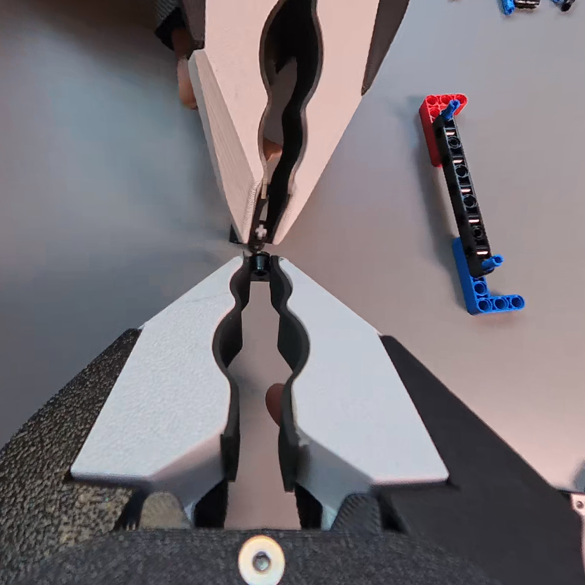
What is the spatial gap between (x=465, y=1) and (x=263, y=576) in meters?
0.31

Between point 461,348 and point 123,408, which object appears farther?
point 461,348

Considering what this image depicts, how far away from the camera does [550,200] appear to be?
21.3cm

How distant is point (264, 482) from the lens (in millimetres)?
156

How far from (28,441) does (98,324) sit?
10.7cm

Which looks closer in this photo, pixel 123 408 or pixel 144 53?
pixel 123 408

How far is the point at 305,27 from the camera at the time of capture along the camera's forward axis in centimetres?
13.6

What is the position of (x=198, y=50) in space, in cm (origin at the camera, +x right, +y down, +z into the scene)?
(-3.0, -7.5, 11.8)

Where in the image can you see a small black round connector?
[260,268]

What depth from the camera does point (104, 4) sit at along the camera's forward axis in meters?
0.21

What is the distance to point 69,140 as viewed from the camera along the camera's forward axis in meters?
0.19

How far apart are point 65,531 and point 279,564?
1.25 inches

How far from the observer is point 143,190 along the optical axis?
0.18m

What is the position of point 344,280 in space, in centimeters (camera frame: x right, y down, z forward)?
(2.3, -0.5, 18.5)

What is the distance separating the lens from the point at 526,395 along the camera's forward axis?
7.15 inches

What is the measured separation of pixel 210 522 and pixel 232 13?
0.18m

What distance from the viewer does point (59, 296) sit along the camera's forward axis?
0.16 metres
